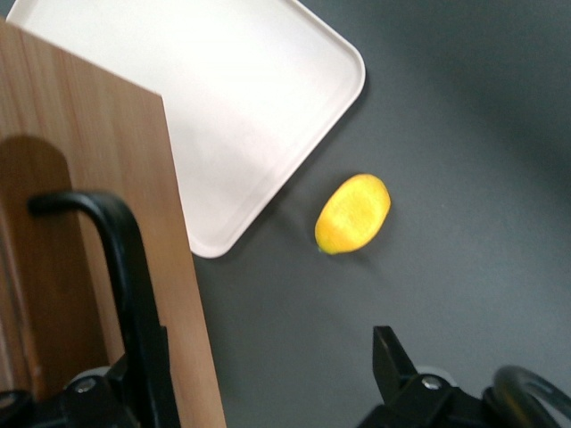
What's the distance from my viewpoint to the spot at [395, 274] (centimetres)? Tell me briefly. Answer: Its depth is about 35 centimetres.
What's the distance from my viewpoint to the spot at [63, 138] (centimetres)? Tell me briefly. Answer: Its depth is about 14 centimetres.
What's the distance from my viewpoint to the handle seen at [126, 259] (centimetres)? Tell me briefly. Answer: Its depth is about 11 centimetres.
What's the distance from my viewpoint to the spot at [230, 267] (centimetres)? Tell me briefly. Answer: Its depth is about 39 centimetres.
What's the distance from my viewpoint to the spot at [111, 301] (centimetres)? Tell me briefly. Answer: Its depth is about 15 centimetres.
